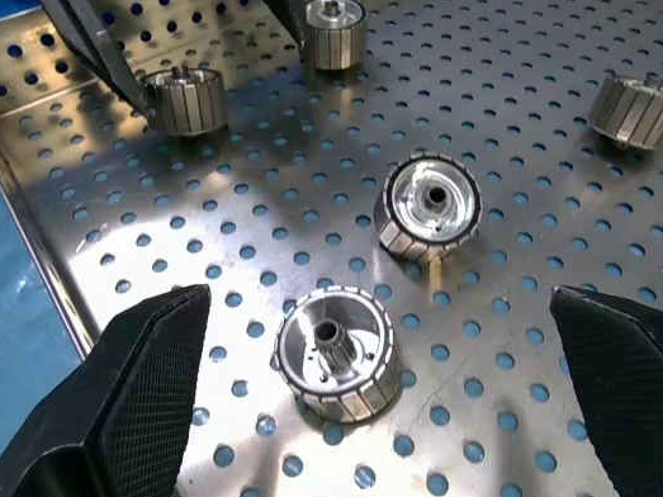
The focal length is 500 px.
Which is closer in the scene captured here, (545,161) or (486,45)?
(545,161)

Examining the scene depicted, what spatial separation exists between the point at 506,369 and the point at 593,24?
0.747ft

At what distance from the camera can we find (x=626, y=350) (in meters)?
0.08

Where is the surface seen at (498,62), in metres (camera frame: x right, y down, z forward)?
(0.088, -0.098, 0.264)

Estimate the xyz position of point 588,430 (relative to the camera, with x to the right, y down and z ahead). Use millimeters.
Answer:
(46, 33, 89)

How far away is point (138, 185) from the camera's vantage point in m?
0.21

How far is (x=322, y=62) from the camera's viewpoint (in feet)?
0.81

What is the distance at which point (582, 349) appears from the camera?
0.301ft

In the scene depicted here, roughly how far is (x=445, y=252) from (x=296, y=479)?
0.297ft

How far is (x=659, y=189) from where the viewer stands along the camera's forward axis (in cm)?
21.3

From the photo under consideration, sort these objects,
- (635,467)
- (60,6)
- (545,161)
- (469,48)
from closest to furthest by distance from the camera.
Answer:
(635,467) → (60,6) → (545,161) → (469,48)

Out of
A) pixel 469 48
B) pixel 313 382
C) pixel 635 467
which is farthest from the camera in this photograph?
pixel 469 48

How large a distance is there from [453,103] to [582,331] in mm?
176

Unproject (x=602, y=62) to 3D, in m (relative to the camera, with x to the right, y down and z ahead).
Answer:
(0.144, -0.099, 0.265)

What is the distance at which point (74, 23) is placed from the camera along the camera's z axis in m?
0.18

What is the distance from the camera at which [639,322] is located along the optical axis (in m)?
0.08

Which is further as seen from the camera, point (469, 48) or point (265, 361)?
point (469, 48)

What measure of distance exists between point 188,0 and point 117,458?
25.8 cm

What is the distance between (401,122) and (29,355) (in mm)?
181

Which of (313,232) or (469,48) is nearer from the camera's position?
(313,232)

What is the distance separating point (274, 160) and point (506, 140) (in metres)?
0.11

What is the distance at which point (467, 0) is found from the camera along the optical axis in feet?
0.99

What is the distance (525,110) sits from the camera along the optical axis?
24.2 centimetres
